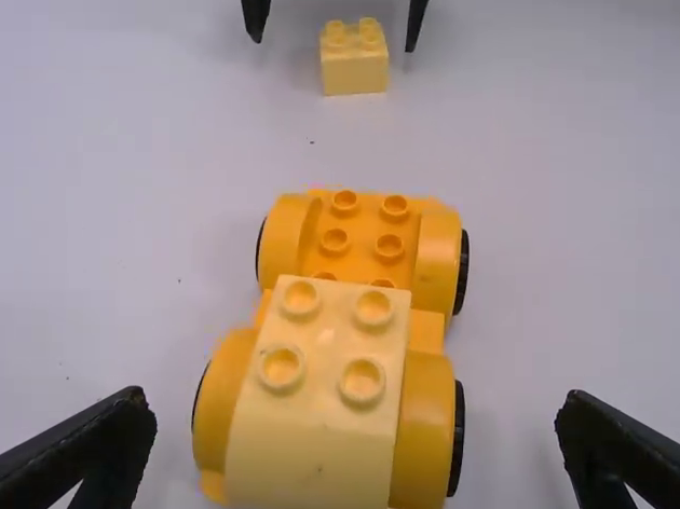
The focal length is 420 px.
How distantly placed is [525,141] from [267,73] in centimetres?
13.5

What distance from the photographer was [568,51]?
0.22 metres

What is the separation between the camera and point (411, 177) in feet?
0.56

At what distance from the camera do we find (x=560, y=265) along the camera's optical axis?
14.3cm

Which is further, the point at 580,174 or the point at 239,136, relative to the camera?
the point at 239,136

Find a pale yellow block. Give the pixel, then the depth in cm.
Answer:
(331, 396), 8.2 cm

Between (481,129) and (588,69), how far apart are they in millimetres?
79

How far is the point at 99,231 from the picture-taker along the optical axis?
0.535ft

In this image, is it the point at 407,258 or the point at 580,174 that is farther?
the point at 580,174

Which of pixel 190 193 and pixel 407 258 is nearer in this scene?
pixel 407 258

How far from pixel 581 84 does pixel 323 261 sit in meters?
0.17

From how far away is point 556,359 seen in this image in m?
0.12

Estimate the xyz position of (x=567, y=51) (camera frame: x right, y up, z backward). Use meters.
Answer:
(0.123, 0.110, -0.224)

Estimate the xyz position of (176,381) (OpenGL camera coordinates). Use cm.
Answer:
(-4.9, -3.8, -12.6)

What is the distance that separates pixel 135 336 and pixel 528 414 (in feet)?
0.40

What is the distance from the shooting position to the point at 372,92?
0.21 meters

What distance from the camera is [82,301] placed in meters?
0.14

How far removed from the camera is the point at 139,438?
9.0 cm
